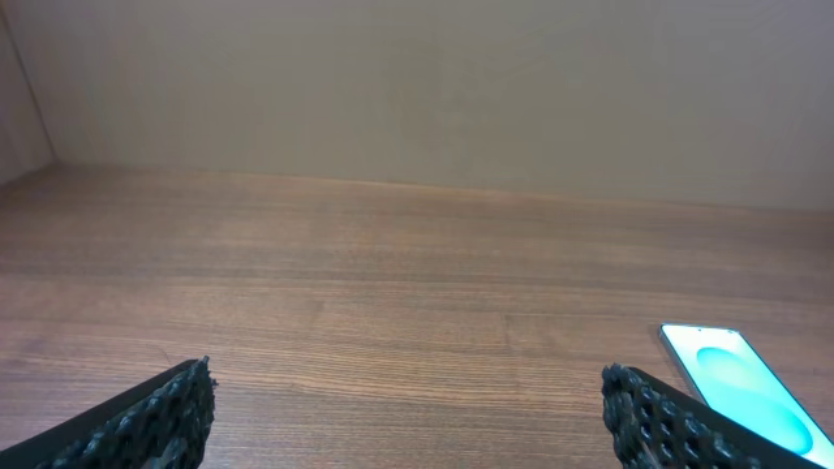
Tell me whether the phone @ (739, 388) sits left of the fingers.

No

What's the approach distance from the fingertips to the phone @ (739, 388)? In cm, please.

16.3

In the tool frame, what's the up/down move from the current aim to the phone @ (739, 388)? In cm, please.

17.0 down

